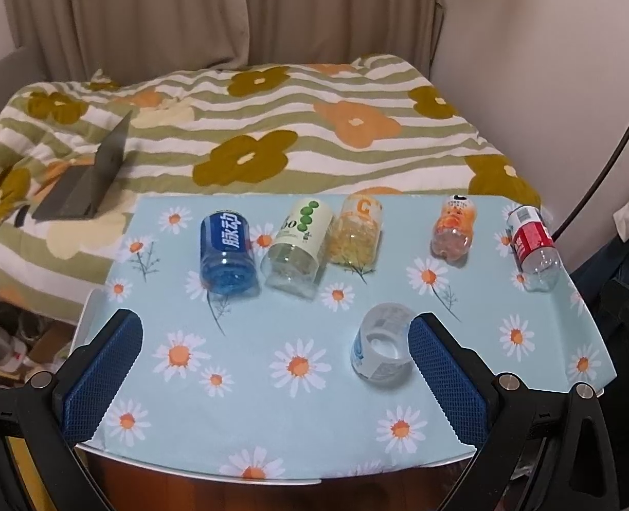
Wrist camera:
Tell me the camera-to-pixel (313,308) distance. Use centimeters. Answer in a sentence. Pixel (313,308) has a depth from the camera of 37.7 cm.
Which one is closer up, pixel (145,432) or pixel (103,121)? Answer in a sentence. Of pixel (145,432) and pixel (103,121), the one in front from the camera's view is pixel (145,432).
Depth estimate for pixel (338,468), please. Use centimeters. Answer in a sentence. The depth of pixel (338,468) is 26.3 cm.
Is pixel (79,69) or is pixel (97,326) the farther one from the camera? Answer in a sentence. Between pixel (79,69) and pixel (97,326), the one lying at greater depth is pixel (79,69).
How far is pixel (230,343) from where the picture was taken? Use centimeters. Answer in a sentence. The distance between the lens and pixel (230,343) is 34.1 cm.
